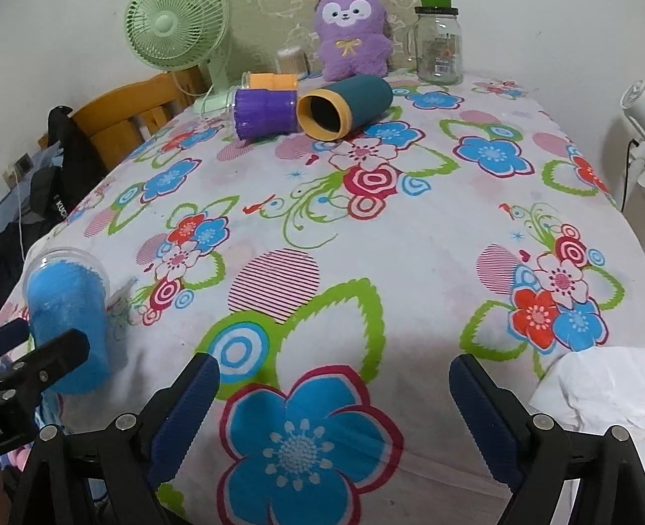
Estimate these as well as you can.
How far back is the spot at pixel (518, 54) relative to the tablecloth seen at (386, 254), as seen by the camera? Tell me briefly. The spot at pixel (518, 54) is farther by 24.2 centimetres.
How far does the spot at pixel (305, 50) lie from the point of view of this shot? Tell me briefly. It's 56.0 centimetres away.
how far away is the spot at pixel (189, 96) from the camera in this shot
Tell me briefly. It's roughly 64.8 centimetres from the lens.
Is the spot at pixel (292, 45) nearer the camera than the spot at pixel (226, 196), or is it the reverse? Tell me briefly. The spot at pixel (226, 196) is in front.
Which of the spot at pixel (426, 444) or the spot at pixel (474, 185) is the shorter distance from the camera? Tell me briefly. The spot at pixel (426, 444) is closest.
